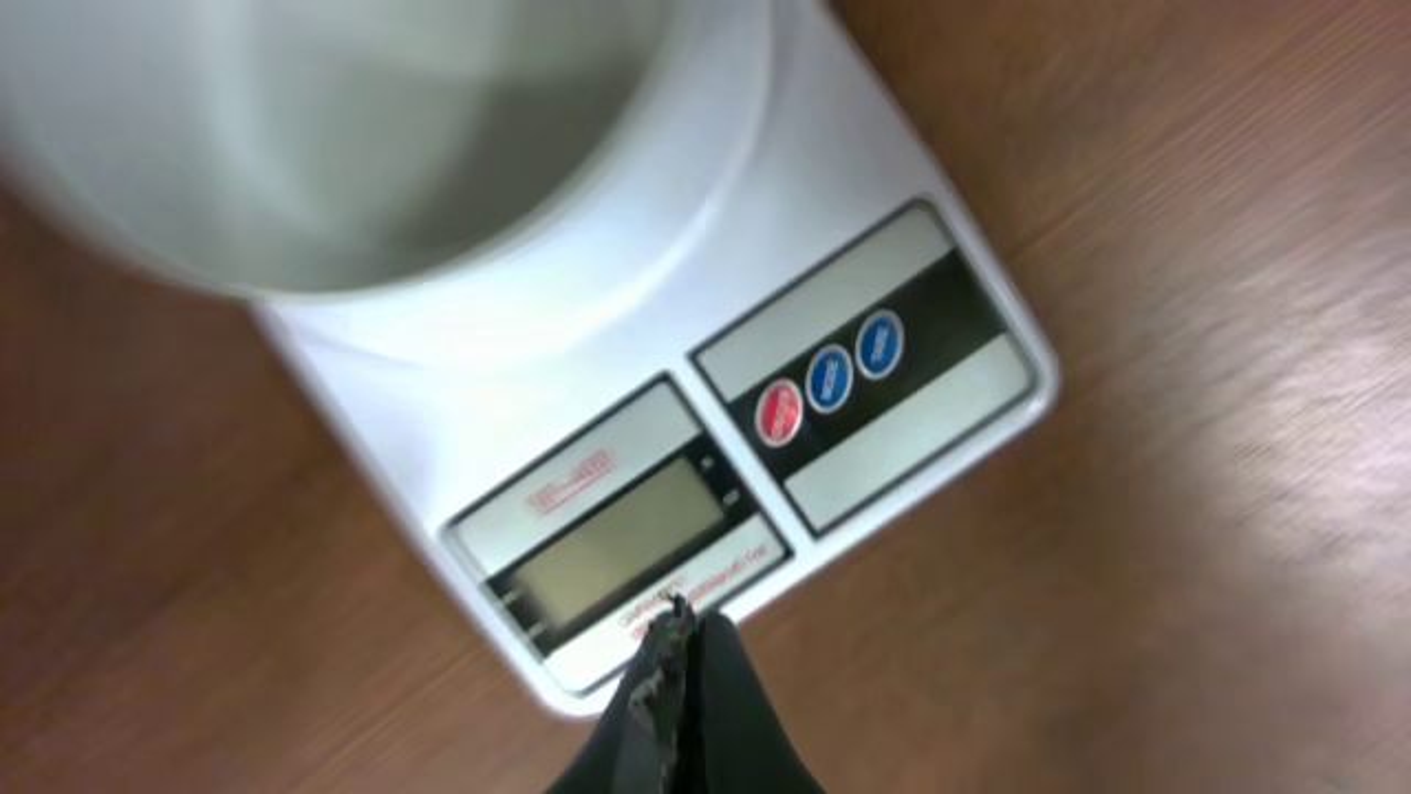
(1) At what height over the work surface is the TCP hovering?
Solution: roughly 0.098 metres
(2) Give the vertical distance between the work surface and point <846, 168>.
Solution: roughly 0.023 metres
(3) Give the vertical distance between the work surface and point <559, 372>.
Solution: roughly 0.024 metres
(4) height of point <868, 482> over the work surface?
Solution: roughly 0.015 metres
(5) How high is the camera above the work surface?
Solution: roughly 0.193 metres
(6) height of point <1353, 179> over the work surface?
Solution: roughly 0.000 metres
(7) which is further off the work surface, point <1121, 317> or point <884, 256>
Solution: point <884, 256>
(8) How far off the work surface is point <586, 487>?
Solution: roughly 0.021 metres
